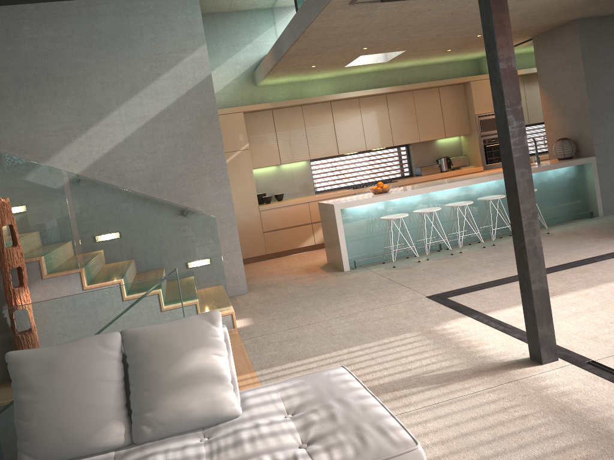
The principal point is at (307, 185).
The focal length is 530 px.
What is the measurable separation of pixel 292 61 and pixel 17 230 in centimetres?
431

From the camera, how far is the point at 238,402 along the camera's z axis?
2.58 m

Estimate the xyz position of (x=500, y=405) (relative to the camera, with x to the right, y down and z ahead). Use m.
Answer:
(1.07, 1.22, 2.93)

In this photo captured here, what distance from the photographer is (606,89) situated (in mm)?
7927

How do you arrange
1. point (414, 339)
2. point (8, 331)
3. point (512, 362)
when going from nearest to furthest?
point (8, 331)
point (512, 362)
point (414, 339)

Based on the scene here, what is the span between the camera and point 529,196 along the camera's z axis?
332cm

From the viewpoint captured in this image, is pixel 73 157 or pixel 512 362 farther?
pixel 73 157

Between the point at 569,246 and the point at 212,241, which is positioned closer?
the point at 212,241

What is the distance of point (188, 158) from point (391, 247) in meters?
2.99

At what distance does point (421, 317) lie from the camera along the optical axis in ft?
15.2

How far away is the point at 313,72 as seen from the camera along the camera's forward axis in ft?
28.9

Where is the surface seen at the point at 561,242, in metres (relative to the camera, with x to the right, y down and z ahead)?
(3.17, 0.72, 6.61)

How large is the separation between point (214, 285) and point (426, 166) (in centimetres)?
575

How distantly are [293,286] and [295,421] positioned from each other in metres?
4.27

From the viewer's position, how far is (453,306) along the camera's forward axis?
477cm

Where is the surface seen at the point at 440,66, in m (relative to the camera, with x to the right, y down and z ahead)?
(2.57, -2.30, 10.19)

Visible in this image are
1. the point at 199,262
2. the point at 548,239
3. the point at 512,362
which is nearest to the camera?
the point at 512,362

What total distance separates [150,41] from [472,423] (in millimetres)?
5403

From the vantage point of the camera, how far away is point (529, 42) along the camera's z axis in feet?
30.4

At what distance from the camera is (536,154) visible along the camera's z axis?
794cm

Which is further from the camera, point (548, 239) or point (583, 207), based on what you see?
point (583, 207)

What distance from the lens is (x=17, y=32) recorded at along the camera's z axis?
6007 mm

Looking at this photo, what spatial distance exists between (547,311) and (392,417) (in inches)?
64.7
